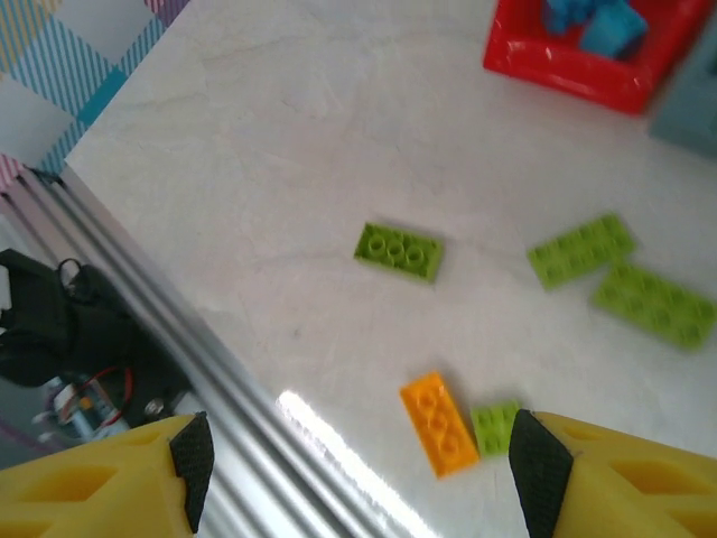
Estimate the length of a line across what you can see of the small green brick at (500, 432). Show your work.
Real span ≈ 3.1 cm
Endpoints: (494, 404), (505, 453)
Apparent span = √((505 − 494)² + (453 − 404)²) = 50 px
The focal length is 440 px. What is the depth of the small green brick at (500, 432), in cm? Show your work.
Depth = focal length × real span ÷ apparent span = 440 × 3.1 ÷ 50 = 27.3 cm
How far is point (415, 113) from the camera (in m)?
0.389
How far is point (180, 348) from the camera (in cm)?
41.3
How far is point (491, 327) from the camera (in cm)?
32.0
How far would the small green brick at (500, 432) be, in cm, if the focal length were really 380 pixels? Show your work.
Depth = focal length × real span ÷ apparent span = 380 × 3.1 ÷ 50 = 23.6 cm
